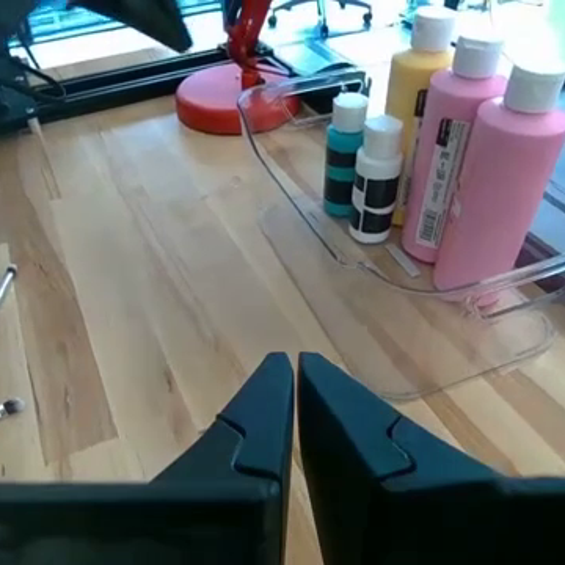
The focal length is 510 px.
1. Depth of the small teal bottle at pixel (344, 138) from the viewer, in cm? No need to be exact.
Roughly 40 cm.
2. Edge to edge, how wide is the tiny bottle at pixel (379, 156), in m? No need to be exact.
About 0.03 m, judging by the image.
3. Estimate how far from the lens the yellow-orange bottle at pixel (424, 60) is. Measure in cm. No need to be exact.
Roughly 35 cm from the viewpoint.
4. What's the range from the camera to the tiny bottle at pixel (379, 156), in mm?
Close to 374 mm.
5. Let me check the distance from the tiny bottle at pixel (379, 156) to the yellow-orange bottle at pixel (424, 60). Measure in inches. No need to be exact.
About 3 in, straight-line.
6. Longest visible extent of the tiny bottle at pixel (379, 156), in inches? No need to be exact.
About 4 in, I think.
